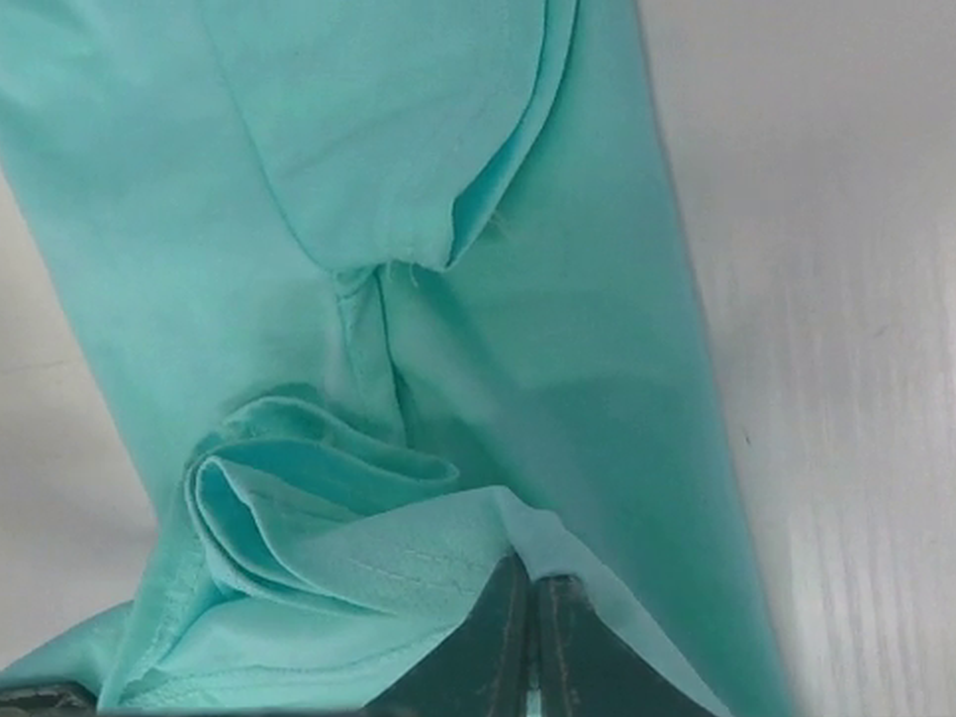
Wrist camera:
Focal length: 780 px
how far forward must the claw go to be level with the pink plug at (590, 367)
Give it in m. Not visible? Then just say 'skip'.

skip

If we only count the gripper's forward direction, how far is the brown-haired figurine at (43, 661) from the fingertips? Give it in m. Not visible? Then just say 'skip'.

skip

Looking at this frame, should the TCP go left to align with the teal cloth at (402, 292)? Not visible? Then just say 'skip'.

yep

